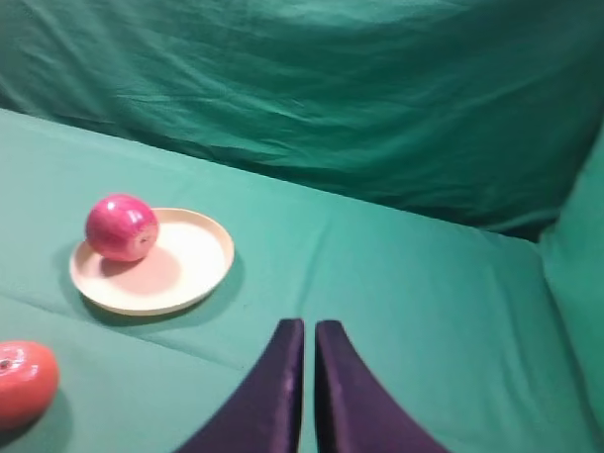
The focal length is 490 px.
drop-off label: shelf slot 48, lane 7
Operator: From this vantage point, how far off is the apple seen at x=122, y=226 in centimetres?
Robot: 56.4
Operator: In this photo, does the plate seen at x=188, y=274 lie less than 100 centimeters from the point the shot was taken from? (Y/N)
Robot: Y.
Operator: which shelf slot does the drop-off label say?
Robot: shelf slot 48
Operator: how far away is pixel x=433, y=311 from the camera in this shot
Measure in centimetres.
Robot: 59.7
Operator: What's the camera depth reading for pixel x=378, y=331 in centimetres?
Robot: 56.2
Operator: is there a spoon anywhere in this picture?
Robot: no, there isn't one
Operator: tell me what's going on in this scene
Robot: a robot gripper is reaching in from the bottom over a surface covered in green material. there's a pale round dish with a rounded fruit-like thing resting on it, and another one sits near the left edge. more green fabric hangs behind and along the right side.
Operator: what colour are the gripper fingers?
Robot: they're a dark, almost black colour.
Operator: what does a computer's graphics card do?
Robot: it handles the work of drawing images and video so they can show up on the screen.
